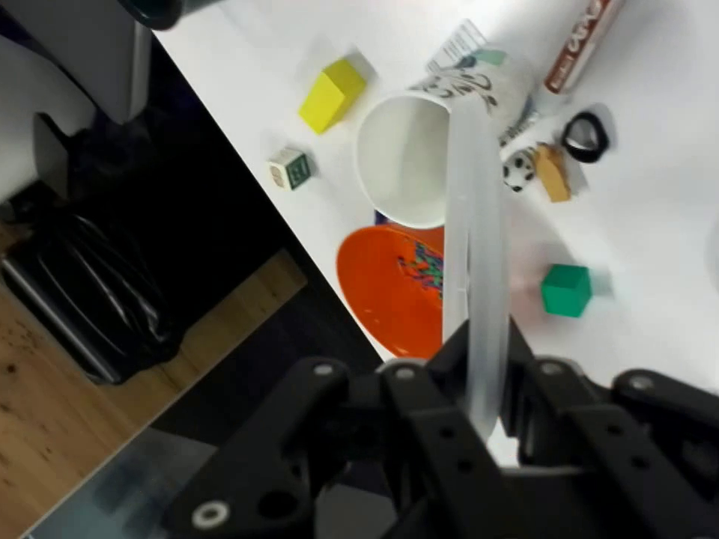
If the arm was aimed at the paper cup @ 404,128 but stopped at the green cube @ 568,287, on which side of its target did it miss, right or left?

right

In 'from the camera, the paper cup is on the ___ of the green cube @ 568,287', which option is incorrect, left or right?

right

